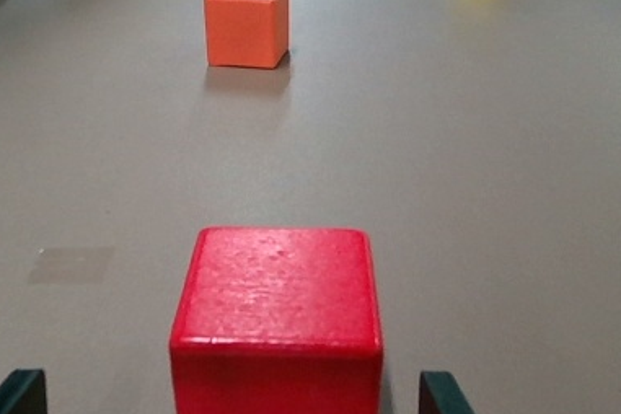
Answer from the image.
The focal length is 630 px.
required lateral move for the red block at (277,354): right
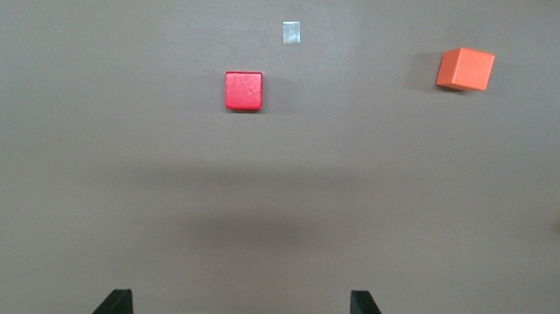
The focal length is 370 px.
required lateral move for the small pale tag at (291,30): right
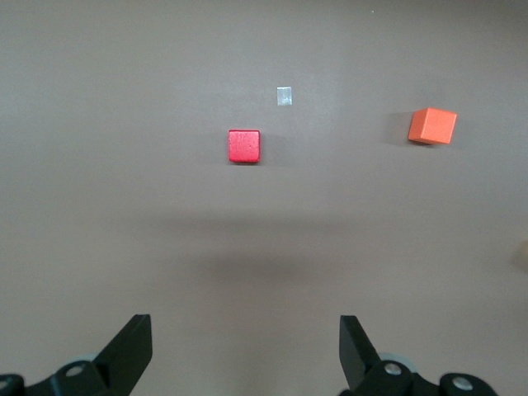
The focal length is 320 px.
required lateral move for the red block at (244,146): left
